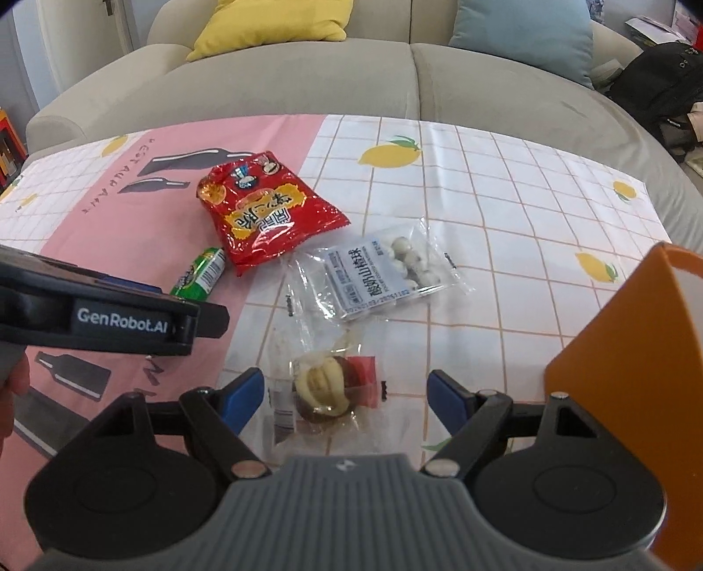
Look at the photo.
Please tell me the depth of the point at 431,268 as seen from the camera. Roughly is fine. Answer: About 22 cm
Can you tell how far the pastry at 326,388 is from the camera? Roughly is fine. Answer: About 14 cm
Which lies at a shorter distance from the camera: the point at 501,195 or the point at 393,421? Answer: The point at 393,421
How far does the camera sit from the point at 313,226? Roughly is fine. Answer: About 22 cm
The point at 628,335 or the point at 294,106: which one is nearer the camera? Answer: The point at 628,335
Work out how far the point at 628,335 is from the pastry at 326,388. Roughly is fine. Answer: About 13 cm
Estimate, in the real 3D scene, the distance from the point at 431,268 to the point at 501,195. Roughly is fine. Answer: About 13 cm
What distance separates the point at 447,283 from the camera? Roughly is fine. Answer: About 21 cm
